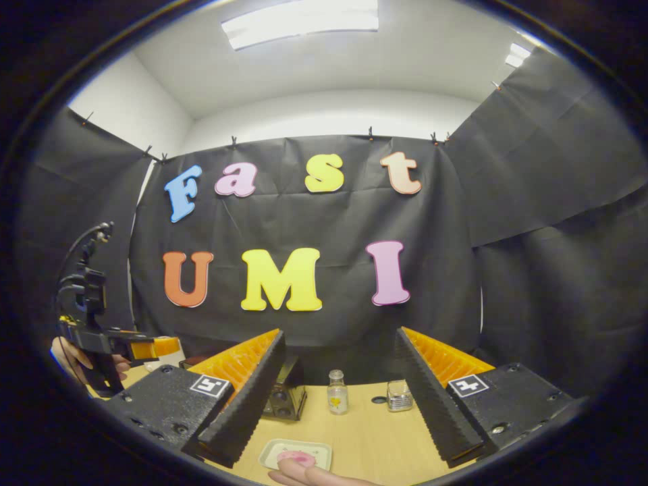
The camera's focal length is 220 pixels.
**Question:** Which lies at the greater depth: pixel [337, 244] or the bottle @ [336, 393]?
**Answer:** pixel [337, 244]

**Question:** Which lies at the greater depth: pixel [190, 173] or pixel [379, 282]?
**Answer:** pixel [190, 173]

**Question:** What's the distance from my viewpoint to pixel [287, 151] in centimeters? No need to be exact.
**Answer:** 108 cm

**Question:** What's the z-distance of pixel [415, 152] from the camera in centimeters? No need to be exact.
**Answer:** 104 cm

